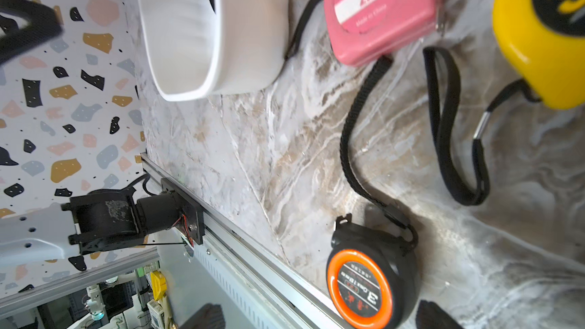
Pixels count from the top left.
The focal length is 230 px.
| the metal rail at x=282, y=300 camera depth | 26.8 cm |
